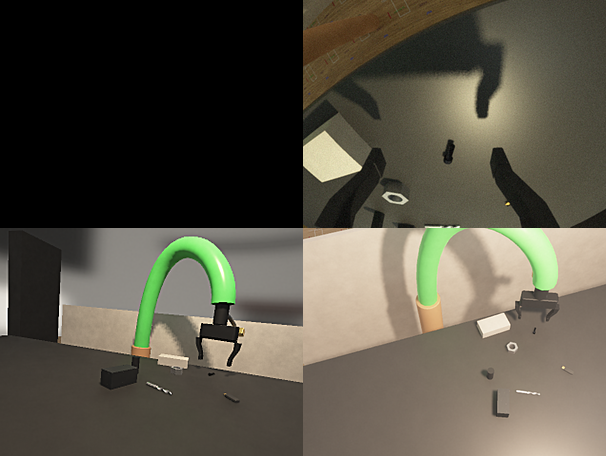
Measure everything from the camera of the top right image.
The cylinder at (377, 223) is at a depth of 25 centimeters.
The depth of the spot at (604, 128) is 17 centimeters.
The block at (333, 150) lies at roughly 14 centimeters from the camera.
The nut at (396, 191) lies at roughly 20 centimeters from the camera.
The z-distance from the camera to the bolt at (448, 156) is 17 centimeters.
The range from the camera to the spot at (344, 150) is 14 centimeters.
